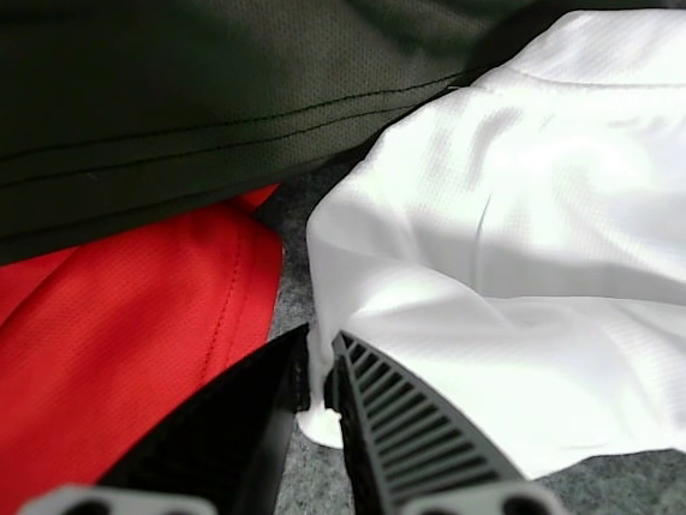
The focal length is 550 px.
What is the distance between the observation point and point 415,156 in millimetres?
166

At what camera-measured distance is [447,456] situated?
0.087 m

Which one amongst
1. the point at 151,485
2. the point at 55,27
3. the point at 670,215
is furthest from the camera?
the point at 670,215

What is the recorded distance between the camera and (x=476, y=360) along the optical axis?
0.155m

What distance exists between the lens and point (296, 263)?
178 millimetres

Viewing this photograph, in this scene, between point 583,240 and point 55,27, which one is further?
point 583,240

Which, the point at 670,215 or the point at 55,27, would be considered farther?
the point at 670,215

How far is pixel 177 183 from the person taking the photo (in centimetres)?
13.9

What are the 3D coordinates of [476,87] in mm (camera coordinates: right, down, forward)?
(41, -52, 168)

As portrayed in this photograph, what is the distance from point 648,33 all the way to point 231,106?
0.402ft

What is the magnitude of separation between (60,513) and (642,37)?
18.2 cm

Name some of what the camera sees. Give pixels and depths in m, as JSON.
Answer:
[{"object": "red shirt", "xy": [88, 369], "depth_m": 0.160}, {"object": "black shirt", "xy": [172, 81], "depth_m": 0.135}]

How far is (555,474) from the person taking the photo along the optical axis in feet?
0.628

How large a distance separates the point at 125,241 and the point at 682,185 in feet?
0.561

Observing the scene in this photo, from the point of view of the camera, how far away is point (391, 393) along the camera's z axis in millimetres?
104

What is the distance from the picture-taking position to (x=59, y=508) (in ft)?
0.232

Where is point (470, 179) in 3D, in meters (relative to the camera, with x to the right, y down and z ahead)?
(0.039, -0.024, 0.168)

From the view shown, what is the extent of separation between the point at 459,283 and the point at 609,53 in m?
0.081
